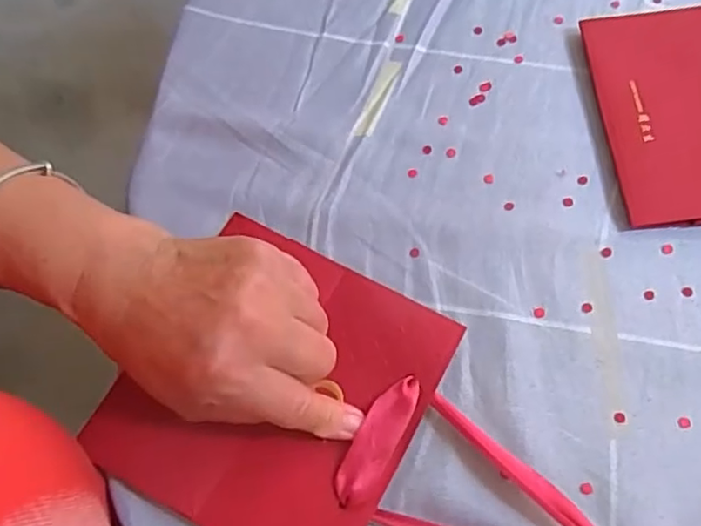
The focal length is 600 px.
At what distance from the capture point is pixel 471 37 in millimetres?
373

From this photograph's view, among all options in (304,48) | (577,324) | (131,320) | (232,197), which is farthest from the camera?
(304,48)

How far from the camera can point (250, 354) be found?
0.810 feet

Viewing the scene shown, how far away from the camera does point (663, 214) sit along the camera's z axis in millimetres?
316

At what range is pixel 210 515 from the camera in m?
0.272

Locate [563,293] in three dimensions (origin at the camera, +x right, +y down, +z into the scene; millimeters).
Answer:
(112, 16, 309)

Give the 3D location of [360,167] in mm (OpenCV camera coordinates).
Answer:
(6, -53, 339)

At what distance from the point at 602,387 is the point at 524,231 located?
0.299 ft

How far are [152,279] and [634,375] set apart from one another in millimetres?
233

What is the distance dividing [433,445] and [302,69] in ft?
0.749

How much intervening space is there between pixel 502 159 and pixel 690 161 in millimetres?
104

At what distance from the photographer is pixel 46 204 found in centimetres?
28.2

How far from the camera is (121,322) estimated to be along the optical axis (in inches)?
10.26

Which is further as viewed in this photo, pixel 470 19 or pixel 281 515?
pixel 470 19

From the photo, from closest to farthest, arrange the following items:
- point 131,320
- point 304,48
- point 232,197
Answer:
1. point 131,320
2. point 232,197
3. point 304,48

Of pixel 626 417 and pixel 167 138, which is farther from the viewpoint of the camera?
pixel 167 138

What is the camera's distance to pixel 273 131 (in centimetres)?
34.7

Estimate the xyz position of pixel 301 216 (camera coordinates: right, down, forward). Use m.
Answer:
(-0.025, -0.025, 0.329)

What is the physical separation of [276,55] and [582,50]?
0.187m

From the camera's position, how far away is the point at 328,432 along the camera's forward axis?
278mm

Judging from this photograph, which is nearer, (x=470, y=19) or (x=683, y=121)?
(x=683, y=121)

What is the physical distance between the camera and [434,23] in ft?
1.242

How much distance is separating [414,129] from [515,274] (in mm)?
103
